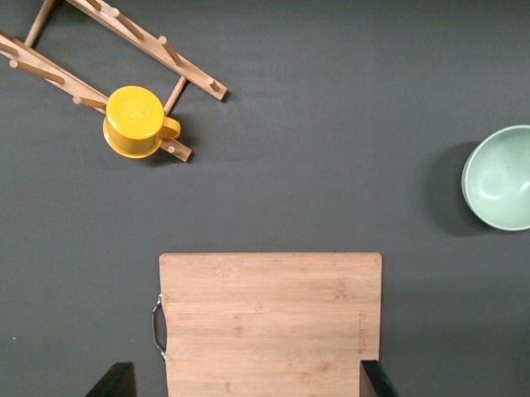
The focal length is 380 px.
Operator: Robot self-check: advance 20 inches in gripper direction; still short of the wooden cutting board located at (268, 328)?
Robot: nope
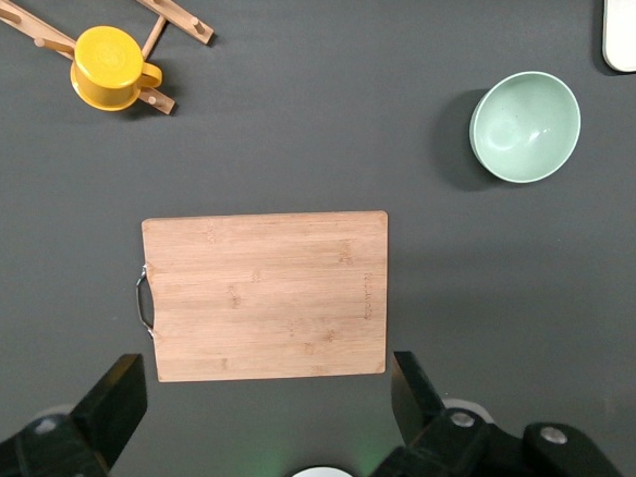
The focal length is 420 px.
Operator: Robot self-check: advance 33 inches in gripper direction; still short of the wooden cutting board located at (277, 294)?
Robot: nope
